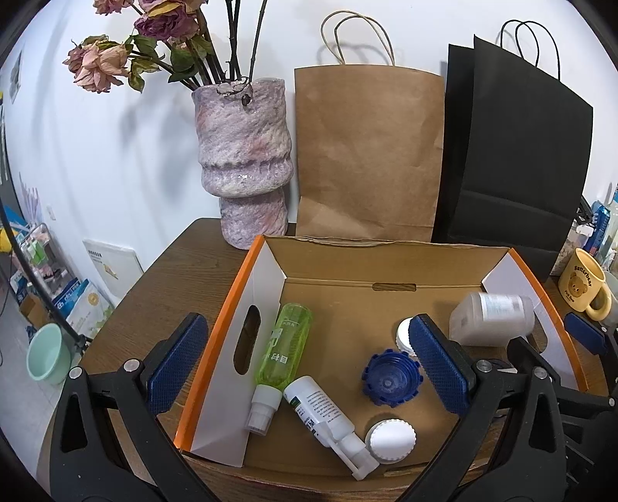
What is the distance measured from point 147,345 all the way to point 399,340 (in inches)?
10.64

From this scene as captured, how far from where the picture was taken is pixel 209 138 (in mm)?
246

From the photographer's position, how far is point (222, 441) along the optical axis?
0.111 meters

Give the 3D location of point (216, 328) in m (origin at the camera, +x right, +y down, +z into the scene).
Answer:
(-0.065, 0.060, 0.154)

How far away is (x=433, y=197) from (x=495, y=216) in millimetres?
93

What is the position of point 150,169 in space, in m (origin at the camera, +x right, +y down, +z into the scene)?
(-0.350, -0.168, 0.426)

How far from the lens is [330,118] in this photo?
0.279m

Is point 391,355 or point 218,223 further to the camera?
point 218,223

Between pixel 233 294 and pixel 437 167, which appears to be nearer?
pixel 233 294

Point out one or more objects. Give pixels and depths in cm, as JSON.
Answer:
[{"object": "wooden table", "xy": [174, 278], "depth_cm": 29.9}, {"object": "blue cap", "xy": [388, 380], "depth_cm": 16.8}, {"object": "white spray bottle", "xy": [324, 413], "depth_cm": 13.9}, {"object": "green bottle", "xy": [286, 340], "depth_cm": 19.1}, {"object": "cardboard box", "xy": [386, 266], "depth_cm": 26.7}]

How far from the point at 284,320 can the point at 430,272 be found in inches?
7.24

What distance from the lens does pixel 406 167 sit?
27.4 cm

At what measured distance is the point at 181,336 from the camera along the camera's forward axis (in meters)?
0.079

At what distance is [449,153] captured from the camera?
0.823 feet

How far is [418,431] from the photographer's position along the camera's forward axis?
13.7cm

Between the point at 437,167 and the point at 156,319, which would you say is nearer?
the point at 156,319

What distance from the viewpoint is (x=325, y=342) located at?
222 mm

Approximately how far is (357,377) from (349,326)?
6.0 centimetres
